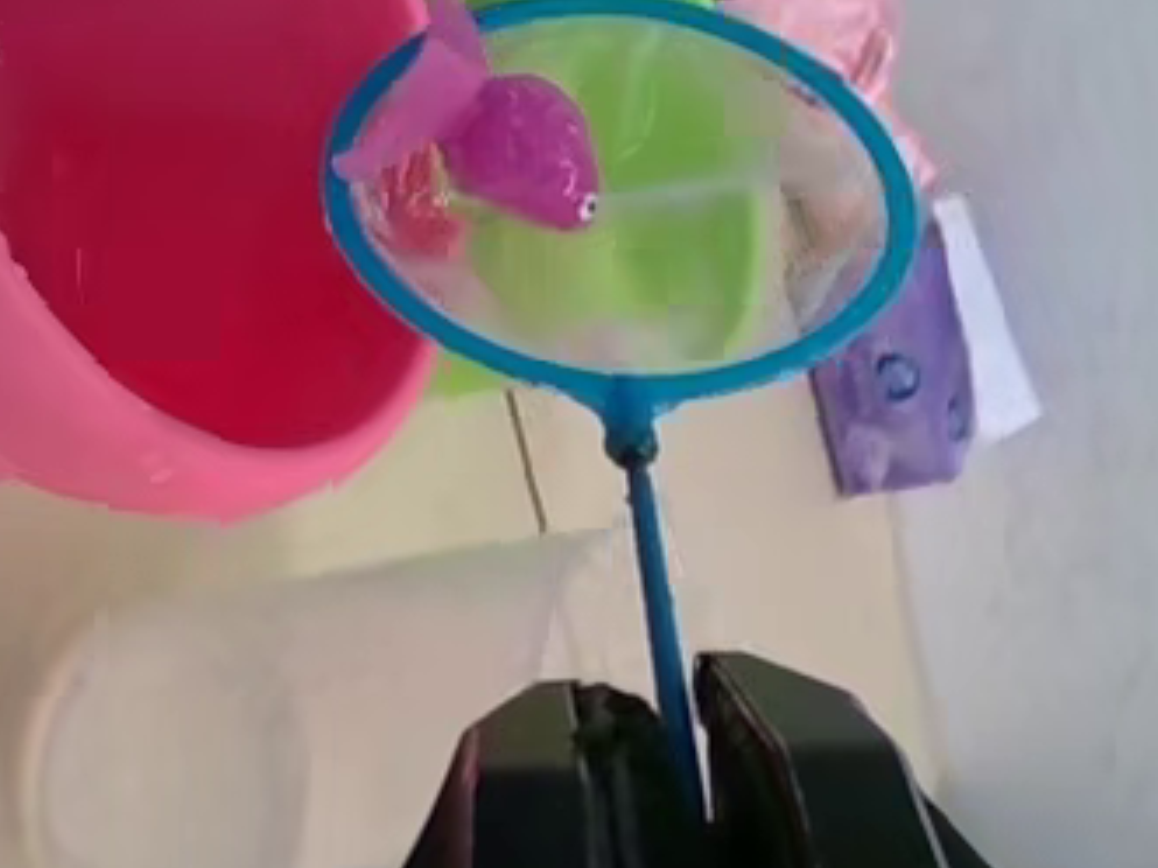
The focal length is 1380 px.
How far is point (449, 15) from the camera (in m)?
0.187
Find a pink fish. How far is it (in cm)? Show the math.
Position in the image: (512, 141)
Edges: (399, 77), (597, 174)
Size in the image = sqrt((597 - 399)^2 + (174 - 77)^2) = 220 px
Real size: about 2.9 cm
Distance from the camera = focal length * real size / size in the image = 1380 * 2.9 / 220 = 18.2 cm
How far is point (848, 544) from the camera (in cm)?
74.7
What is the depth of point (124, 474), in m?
0.170
